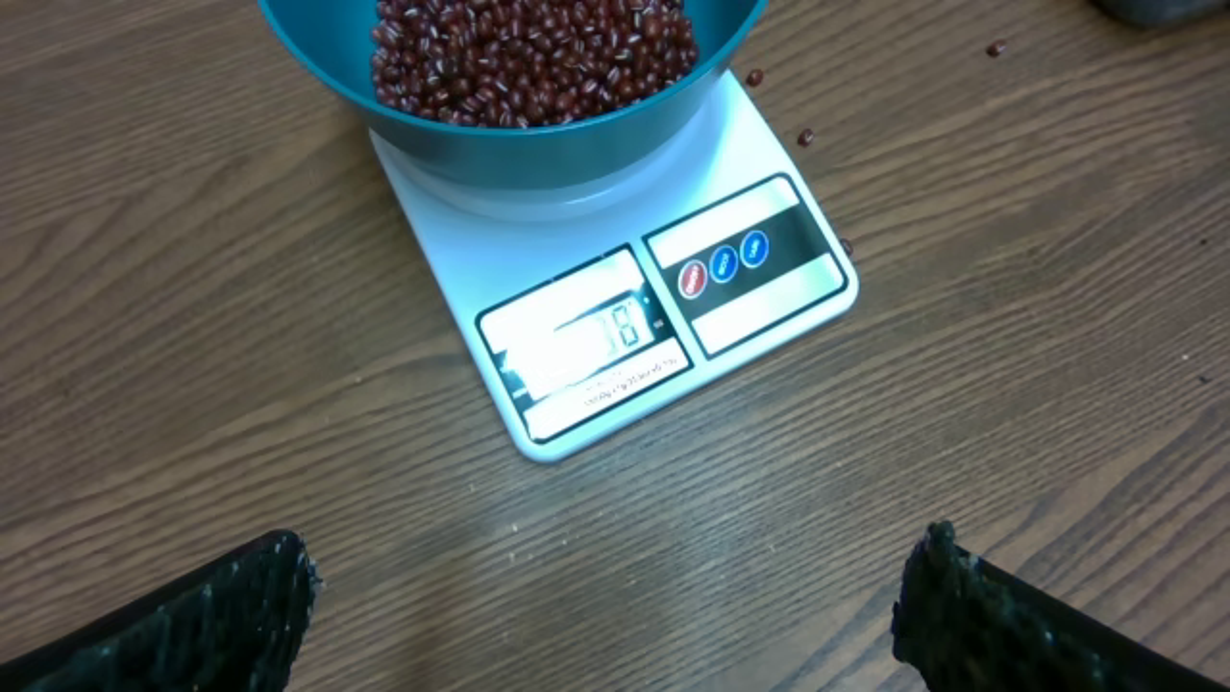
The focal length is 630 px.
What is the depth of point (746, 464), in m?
0.245
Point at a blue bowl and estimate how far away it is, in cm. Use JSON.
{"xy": [544, 156], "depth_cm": 18.6}
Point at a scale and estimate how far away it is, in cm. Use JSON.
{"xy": [629, 279], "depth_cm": 24.5}
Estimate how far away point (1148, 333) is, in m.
0.263
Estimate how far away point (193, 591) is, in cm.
7.2
